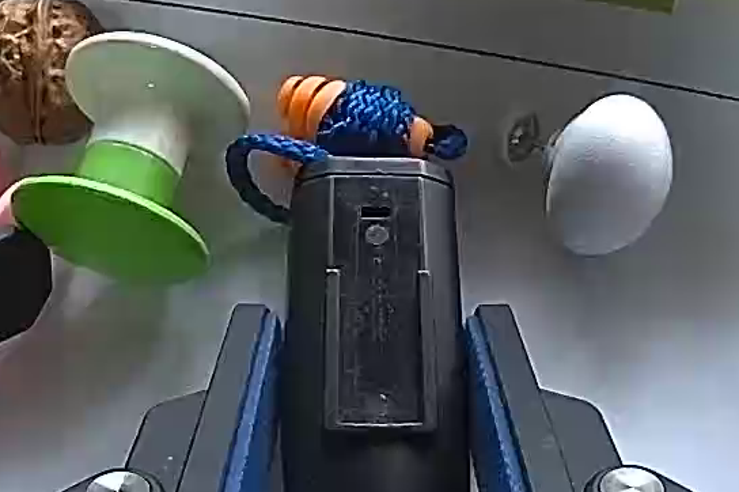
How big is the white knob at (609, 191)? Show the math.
True size: about 2.5 cm
Edges: (609, 94), (609, 253)
Size in pixels = 253 - 94 = 159 px
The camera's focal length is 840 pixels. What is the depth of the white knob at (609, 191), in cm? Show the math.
Distance from the camera = focal length * true size / size in pixels = 840 * 2.5 / 159 = 13.2 cm
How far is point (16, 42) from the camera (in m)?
0.147
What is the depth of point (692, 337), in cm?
12.4
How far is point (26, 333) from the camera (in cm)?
13.8
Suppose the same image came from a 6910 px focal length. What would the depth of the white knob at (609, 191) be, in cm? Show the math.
Distance from the camera = focal length * true size / size in pixels = 6910 * 2.5 / 159 = 108.6 cm
